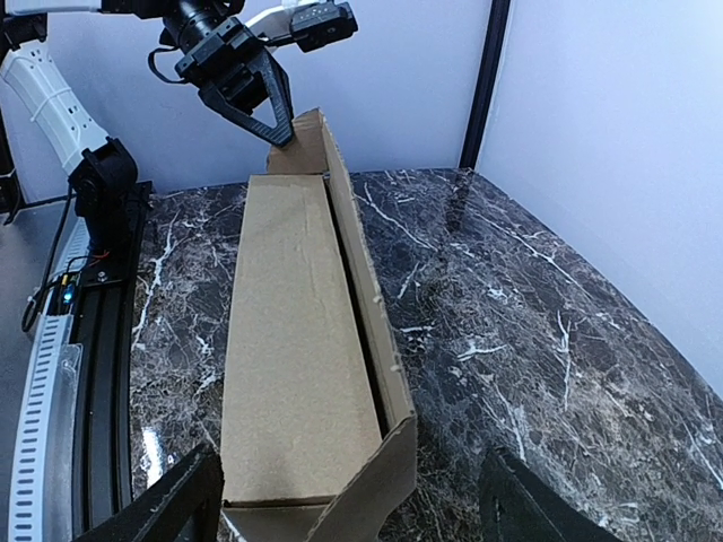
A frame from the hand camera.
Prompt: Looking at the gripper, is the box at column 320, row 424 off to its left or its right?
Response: left

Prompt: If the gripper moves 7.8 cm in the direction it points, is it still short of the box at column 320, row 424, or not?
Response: no

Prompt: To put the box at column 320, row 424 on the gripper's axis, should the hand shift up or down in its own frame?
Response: down

